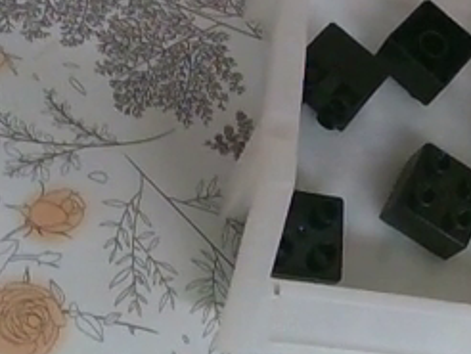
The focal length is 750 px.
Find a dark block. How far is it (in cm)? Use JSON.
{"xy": [435, 203], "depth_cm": 28.7}
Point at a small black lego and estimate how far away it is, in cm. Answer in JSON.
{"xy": [309, 255], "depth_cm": 26.7}
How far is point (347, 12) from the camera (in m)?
0.341
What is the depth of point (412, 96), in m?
0.330
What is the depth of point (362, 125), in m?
0.318
